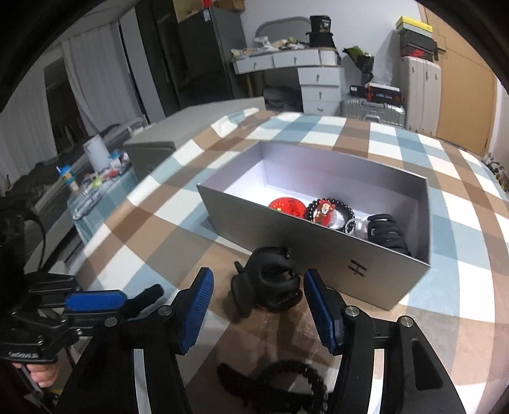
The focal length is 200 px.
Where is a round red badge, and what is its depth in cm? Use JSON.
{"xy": [287, 204], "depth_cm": 20.6}
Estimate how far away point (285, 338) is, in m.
0.120
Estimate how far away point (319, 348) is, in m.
0.110
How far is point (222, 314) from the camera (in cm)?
14.1
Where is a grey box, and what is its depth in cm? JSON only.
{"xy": [377, 275], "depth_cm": 9.9}
